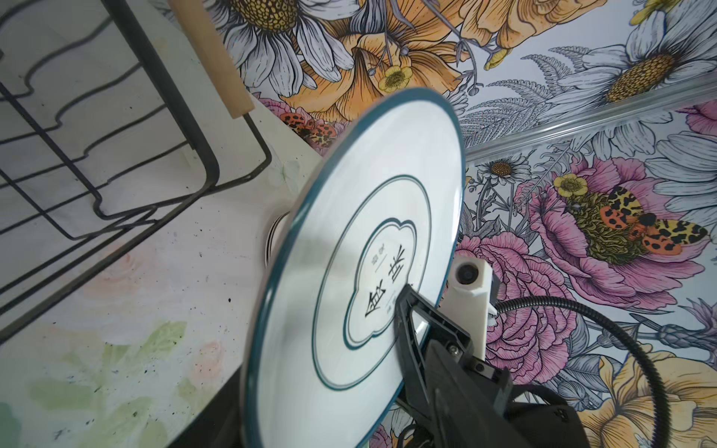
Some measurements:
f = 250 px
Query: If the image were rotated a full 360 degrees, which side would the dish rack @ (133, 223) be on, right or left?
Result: left
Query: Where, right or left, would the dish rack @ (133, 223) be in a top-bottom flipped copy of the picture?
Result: left
